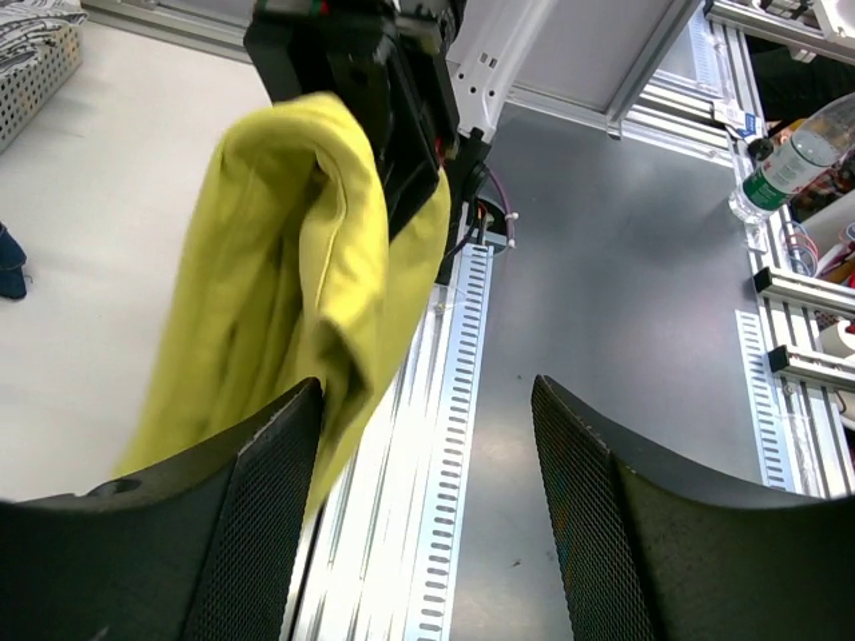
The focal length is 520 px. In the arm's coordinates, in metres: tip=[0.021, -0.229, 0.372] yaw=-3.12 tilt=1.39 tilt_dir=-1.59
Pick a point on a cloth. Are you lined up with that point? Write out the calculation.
Cloth: at (342, 317)
Where the gripper would land if lowered vertically: (349, 538)
Error right in the picture ≈ -0.025 m
Error up in the picture ≈ 0.006 m
Picture right, in the arm's axes = (cos(yaw), sin(yaw)) = (cos(-3.12), sin(-3.12)) = (-1.000, -0.022)
Picture up, in the arm's axes = (-sin(yaw), cos(yaw)) = (0.022, -1.000)
Move = error right · picture right + error up · picture up = -0.025 · (-1.000, -0.022) + 0.006 · (0.022, -1.000) = (0.025, -0.005) m
New position = tip + move = (0.021, -0.229) + (0.025, -0.005) = (0.046, -0.234) m
Distance to move = √(0.025² + (-0.005)²) = 0.025 m
Lined up (within 0.02 m)? 0.025 ≥ 0.02, so no
